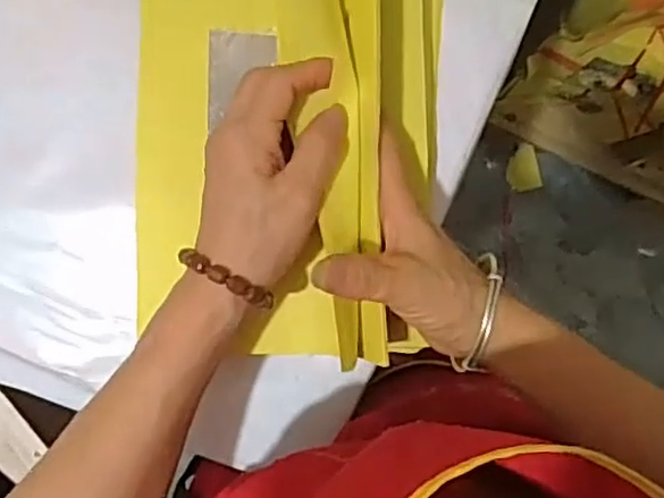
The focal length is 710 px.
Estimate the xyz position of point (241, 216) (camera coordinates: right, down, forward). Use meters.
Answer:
(-0.042, -0.015, 0.324)

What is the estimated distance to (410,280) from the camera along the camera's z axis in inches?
12.75

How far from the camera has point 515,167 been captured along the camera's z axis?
1355 millimetres

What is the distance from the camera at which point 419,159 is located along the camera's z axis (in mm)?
402

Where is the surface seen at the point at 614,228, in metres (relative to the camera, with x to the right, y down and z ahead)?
(0.531, -0.041, 1.370)

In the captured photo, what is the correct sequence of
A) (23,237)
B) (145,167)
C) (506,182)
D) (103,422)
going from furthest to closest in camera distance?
(506,182) → (23,237) → (145,167) → (103,422)

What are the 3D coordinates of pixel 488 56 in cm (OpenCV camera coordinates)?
(9.7, -12.0, 44.1)

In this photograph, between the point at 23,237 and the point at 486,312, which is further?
the point at 23,237

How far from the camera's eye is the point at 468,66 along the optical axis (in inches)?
17.36

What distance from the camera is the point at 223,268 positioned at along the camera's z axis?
12.77 inches

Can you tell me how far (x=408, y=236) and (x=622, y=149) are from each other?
100.2cm

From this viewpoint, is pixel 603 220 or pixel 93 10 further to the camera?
pixel 603 220

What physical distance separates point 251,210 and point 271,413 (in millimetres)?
160

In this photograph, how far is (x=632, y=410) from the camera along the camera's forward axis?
32.6cm

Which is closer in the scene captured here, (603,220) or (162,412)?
(162,412)

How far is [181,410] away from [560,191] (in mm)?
1144

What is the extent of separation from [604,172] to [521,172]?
0.469 feet

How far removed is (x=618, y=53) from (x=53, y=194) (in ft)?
2.534

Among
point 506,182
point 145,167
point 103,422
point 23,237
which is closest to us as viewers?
point 103,422

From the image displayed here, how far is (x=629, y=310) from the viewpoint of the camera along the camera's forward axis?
1.379 m

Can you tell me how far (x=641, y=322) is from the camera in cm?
136.5

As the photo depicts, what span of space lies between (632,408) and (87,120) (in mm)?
347

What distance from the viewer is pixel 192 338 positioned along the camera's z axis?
1.064ft
